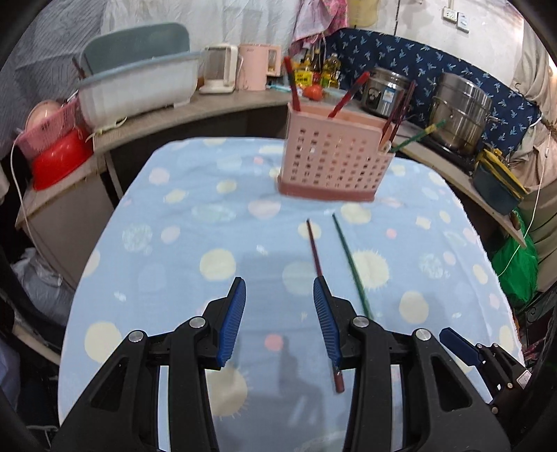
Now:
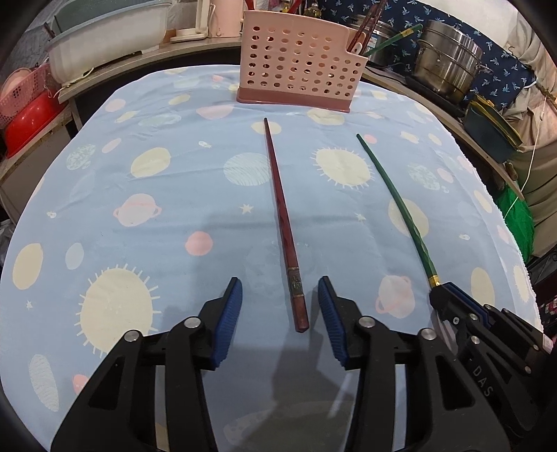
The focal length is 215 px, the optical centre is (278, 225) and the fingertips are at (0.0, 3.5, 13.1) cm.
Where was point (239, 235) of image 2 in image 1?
[300, 336]
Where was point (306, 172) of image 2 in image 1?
[343, 279]
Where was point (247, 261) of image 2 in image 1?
[307, 354]
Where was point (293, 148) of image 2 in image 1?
[332, 254]
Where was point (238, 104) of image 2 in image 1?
[282, 200]
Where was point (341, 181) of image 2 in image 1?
[368, 285]
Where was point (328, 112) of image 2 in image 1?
[357, 207]
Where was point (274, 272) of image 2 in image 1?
[323, 359]
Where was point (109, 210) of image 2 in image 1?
[191, 309]
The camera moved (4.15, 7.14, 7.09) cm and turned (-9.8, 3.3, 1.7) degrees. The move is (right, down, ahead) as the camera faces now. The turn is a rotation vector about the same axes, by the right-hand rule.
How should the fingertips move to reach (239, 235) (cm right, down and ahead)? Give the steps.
In image 1: (300, 336)
Lens distortion: too large to triangulate
Estimated depth ~ 14.8 cm
Right of the camera = (x - centre x) * depth / focal length = (239 - 278) * 14.8 / 215 = -2.7 cm
Down from the camera = (y - centre y) * depth / focal length = (235 - 225) * 14.8 / 215 = 0.7 cm
From the fingertips = (right, down, depth) - fingertips = (-2.7, 0.7, 14.8) - (0.0, 3.5, 13.1) = (-2.7, -2.8, 1.7) cm
Between the fingers? no
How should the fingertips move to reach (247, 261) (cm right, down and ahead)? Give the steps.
In image 1: (307, 354)
Lens distortion: too large to triangulate
Estimated depth ~ 13.7 cm
Right of the camera = (x - centre x) * depth / focal length = (247 - 278) * 13.7 / 215 = -2.0 cm
Down from the camera = (y - centre y) * depth / focal length = (261 - 225) * 13.7 / 215 = 2.3 cm
From the fingertips = (right, down, depth) - fingertips = (-2.0, 2.3, 13.7) - (0.0, 3.5, 13.1) = (-2.0, -1.2, 0.6) cm
Between the fingers? maybe
